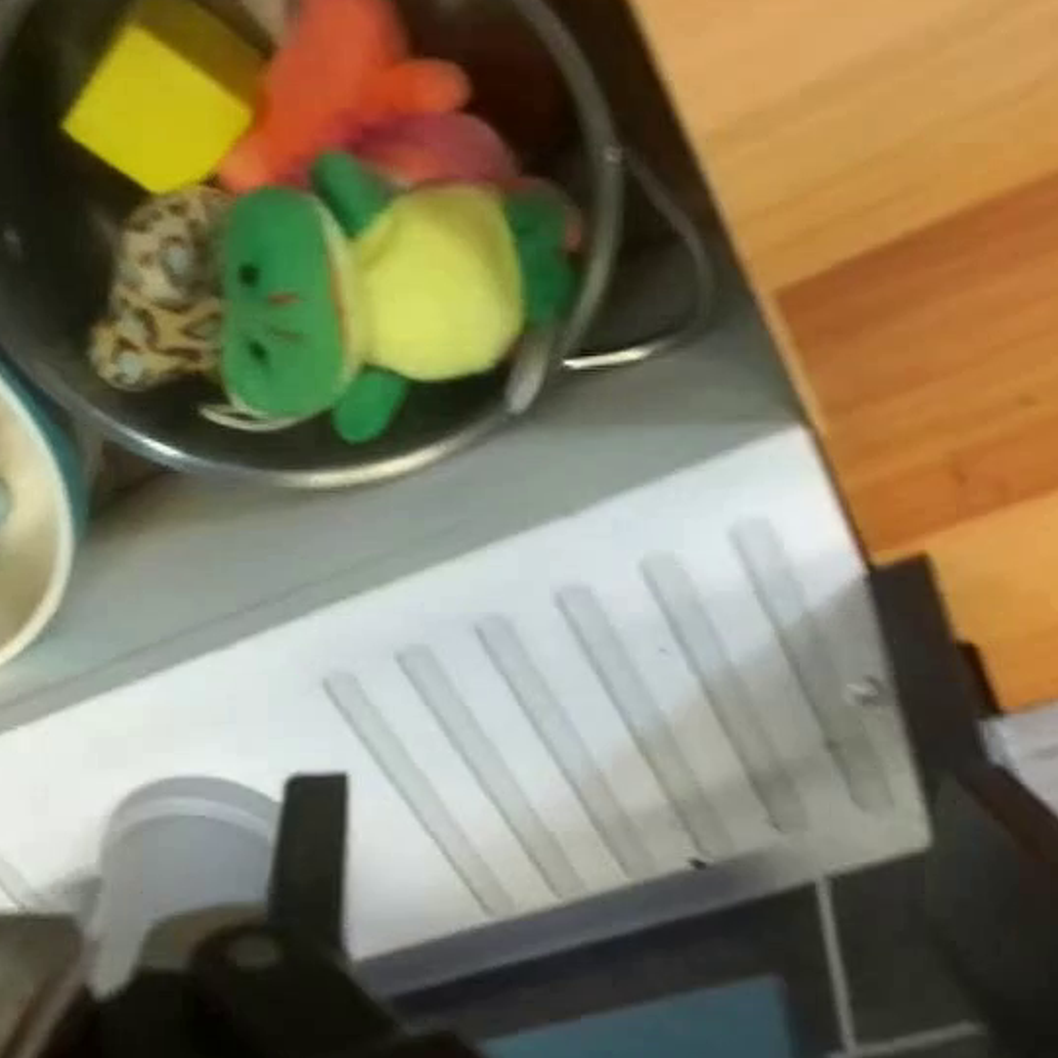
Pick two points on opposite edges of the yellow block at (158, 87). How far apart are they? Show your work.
Physical span ≈ 3.1 cm
Endpoints: (102, 50), (237, 140)
Apparent span = √((237 - 102)² + (140 - 50)²) = 162 px
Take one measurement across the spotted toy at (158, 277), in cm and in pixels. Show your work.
Physical span ≈ 4.0 cm
Endpoints: (151, 388), (164, 195)
Apparent span = √((164 - 151)² + (388 - 195)²) = 193 px
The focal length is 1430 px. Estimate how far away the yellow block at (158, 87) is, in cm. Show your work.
Depth = focal length · physical span / apparent span = 1430 · 3.1 / 162 = 27.4 cm
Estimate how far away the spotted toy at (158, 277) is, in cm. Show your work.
Depth = focal length · physical span / apparent span = 1430 · 4.0 / 193 = 29.6 cm
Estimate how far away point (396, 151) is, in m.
0.29
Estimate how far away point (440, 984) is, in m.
0.36
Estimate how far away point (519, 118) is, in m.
0.29
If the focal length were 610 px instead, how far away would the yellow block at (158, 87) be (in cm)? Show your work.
Depth = focal length · physical span / apparent span = 610 · 3.1 / 162 = 11.7 cm
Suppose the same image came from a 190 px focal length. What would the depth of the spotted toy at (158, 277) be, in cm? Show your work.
Depth = focal length · physical span / apparent span = 190 · 4.0 / 193 = 3.9 cm
